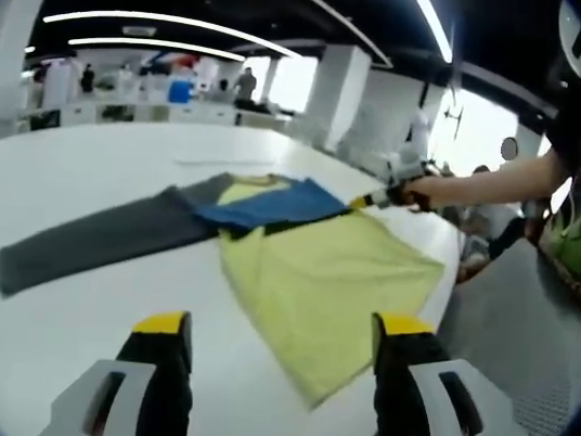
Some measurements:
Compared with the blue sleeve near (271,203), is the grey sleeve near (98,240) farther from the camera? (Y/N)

N

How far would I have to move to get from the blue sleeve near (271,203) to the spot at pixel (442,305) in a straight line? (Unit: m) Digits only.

0.345

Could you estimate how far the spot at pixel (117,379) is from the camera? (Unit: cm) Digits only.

4.5

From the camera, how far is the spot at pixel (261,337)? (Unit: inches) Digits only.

7.3

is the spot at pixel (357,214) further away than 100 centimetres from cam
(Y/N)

N

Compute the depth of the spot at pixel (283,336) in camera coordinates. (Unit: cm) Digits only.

19.1

